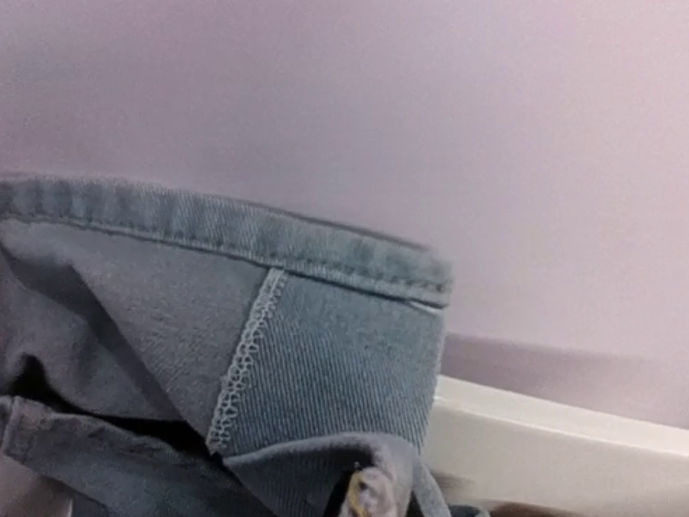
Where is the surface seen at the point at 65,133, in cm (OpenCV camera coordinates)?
(-8.0, -3.5, 11.7)

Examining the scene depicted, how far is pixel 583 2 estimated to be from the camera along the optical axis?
8.7 cm

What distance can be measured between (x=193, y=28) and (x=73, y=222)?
0.229ft

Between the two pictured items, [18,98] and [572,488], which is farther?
[572,488]

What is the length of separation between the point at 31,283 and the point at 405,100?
0.12 m

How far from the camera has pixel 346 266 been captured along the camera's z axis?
122 millimetres

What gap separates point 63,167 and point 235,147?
2.19 inches

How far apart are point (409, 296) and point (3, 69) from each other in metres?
0.13

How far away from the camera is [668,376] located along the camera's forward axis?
0.737ft

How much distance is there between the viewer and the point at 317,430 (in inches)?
4.22

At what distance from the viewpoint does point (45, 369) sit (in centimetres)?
12.7

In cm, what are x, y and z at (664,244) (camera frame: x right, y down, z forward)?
(11.3, -0.5, 14.3)

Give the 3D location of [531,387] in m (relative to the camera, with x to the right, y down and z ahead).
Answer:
(0.095, 0.066, 0.225)

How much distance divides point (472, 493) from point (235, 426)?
110 mm

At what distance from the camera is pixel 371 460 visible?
9.1 centimetres

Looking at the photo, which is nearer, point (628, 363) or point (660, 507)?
point (660, 507)

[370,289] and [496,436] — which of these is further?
[496,436]

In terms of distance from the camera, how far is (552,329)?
0.18m

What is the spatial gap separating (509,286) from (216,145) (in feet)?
0.36

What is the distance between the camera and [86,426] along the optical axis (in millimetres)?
130

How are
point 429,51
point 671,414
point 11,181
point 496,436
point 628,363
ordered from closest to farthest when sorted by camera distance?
point 429,51
point 11,181
point 496,436
point 628,363
point 671,414

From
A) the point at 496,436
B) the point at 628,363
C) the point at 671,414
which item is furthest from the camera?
the point at 671,414

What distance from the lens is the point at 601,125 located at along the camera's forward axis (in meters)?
0.11
